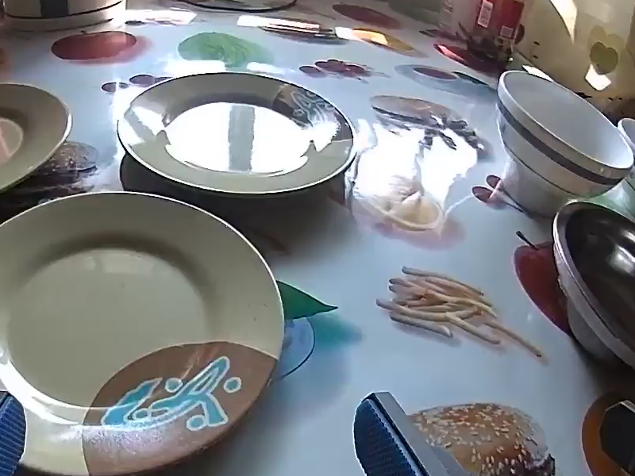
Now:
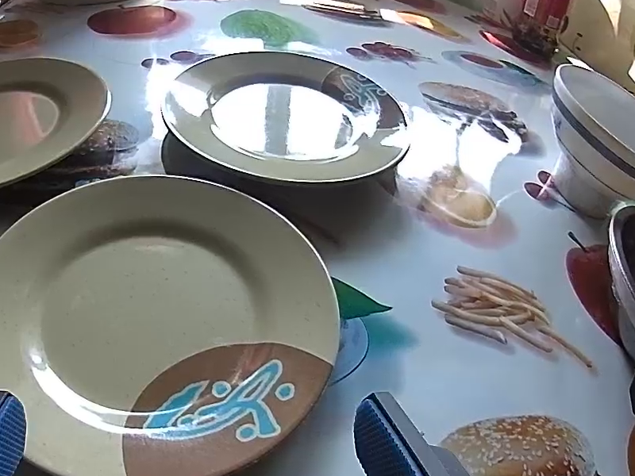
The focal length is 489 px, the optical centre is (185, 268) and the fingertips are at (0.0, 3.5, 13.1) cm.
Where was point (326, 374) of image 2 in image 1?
[271, 368]
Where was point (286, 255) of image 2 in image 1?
[235, 261]
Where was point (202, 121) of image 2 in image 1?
[158, 140]
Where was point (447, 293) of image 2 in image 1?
[392, 293]
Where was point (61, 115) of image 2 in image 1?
[25, 138]
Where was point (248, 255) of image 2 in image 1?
[199, 262]
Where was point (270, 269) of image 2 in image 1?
[220, 275]
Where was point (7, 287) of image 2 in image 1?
out of view
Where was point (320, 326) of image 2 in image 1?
[267, 325]
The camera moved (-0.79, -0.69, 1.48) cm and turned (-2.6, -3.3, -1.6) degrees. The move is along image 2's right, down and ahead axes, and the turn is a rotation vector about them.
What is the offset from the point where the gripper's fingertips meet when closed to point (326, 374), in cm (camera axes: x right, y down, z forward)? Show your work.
Match in image 1: (271, 368)
Lens distortion: too large to triangulate
Depth by eye ≈ 16.3 cm
Right of the camera ≈ 4.9 cm
Down from the camera ≈ 3.7 cm
Offset = (right, down, depth) - fingertips = (4.9, 3.7, 16.3) - (0.0, 3.5, 13.1) = (4.9, 0.2, 3.2) cm
If I closed now, would that point be between the fingertips? no
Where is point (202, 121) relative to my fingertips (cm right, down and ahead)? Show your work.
Match in image 1: (158, 140)
Lens distortion: too large to triangulate
Depth by eye ≈ 26.7 cm
Right of the camera ≈ 1.0 cm
Down from the camera ≈ -8.3 cm
Offset = (right, down, depth) - fingertips = (1.0, -8.3, 26.7) - (0.0, 3.5, 13.1) = (1.0, -11.8, 13.6) cm
If I closed now, would that point be between the fingertips? no
